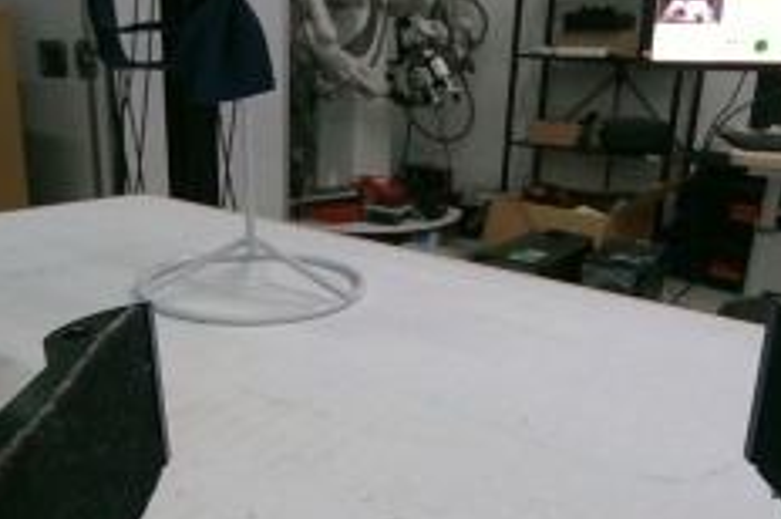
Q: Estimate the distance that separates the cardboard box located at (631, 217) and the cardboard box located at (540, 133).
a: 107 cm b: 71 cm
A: b
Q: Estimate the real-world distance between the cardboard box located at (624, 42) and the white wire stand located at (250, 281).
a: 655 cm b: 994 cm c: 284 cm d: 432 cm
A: c
